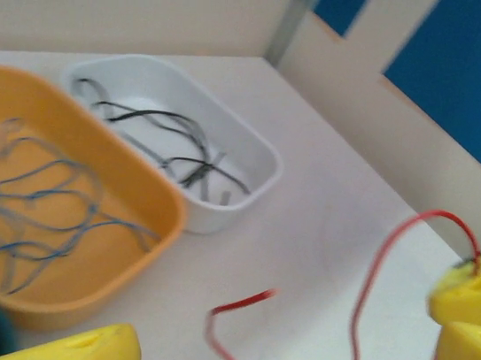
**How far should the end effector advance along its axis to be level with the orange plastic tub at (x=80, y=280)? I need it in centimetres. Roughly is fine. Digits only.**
17

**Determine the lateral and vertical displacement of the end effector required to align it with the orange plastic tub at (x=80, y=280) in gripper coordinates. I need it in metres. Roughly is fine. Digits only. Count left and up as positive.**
[0.18, -0.11]

